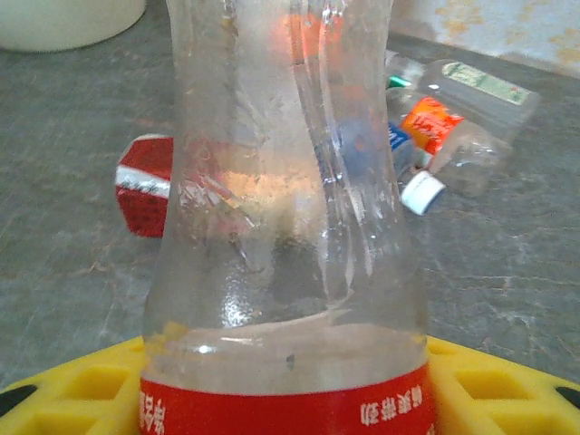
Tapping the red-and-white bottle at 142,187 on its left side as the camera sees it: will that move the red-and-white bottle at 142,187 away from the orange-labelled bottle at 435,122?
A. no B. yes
A.
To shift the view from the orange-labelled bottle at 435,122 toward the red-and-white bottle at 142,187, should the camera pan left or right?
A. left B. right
A.
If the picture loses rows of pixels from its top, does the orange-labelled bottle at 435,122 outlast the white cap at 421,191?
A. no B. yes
A.
